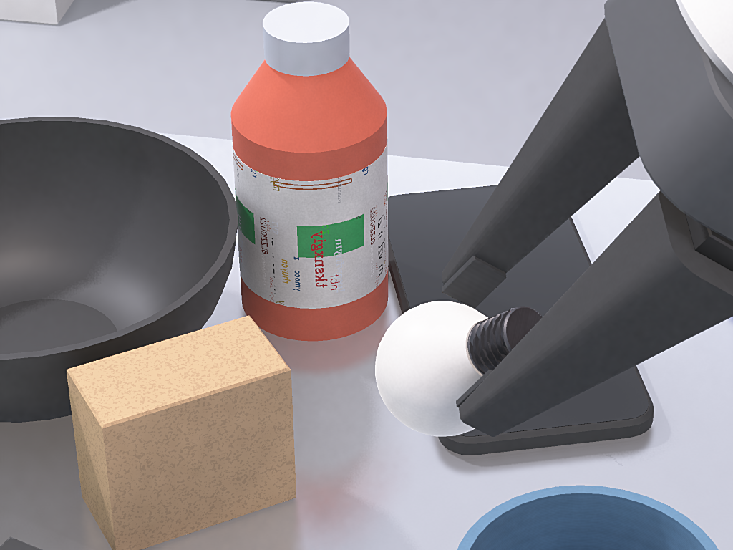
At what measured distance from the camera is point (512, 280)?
2.508ft

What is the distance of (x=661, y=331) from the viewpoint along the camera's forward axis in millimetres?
498

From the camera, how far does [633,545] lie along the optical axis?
0.516 meters

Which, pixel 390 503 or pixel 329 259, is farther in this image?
pixel 329 259

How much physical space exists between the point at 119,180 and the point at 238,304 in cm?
6.6

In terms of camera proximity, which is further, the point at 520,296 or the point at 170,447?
the point at 520,296

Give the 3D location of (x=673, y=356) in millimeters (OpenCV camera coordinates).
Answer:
(112, 30, 738)

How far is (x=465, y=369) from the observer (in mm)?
553

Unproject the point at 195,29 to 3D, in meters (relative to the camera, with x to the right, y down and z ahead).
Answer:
(-0.211, -0.302, 2.497)

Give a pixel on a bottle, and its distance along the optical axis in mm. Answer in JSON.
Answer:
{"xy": [311, 181], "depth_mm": 708}

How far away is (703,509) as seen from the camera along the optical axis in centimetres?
67.1

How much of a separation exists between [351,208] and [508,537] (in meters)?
0.231

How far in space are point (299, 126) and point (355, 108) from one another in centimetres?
2.1

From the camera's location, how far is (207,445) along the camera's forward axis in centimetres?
64.6

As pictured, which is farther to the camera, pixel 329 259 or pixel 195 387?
pixel 329 259

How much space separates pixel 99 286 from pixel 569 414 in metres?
0.190

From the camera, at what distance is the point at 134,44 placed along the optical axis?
2469 millimetres

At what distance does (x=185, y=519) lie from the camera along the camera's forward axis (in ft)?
2.162
